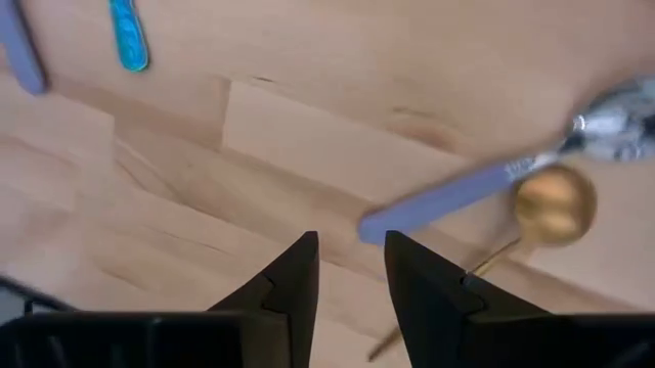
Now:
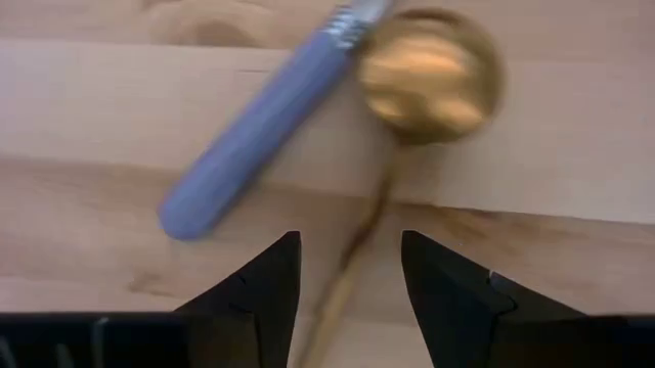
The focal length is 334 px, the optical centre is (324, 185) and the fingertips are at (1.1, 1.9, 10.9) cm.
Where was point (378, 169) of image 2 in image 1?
[504, 239]
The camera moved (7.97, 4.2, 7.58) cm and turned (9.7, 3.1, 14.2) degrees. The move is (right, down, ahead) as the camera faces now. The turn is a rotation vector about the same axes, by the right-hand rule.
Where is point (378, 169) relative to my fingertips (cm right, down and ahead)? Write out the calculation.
Same point in image 1: (504, 239)
Lens distortion: small
With the camera's turn undone = (504, 239) rotated by (-9.7, -3.1, -14.2) degrees = (501, 251)
Parallax in x = 501 - 378 = 123 px
Pixels from centre = 501 - 324 = 177 px
Depth = (focal length * move right - pixels from centre * move ahead) / parallax = (334 * 7.97 - 177 * 7.58) / 123 = (2661.98 - 1341.66) / 123 = 1320.32 / 123 = 10.7 cm
Right of the camera = (x - centre x) * depth / focal length = (378 - 324) * 10.7 / 334 = 1.7 cm
Down from the camera = (y - centre y) * depth / focal length = (169 - 185) * 10.7 / 334 = -0.5 cm
From the fingertips = (right, down, depth) - fingertips = (1.7, -0.5, 10.7) - (1.1, 1.9, 10.9) = (0.6, -2.4, -0.2) cm
Between the fingers? no
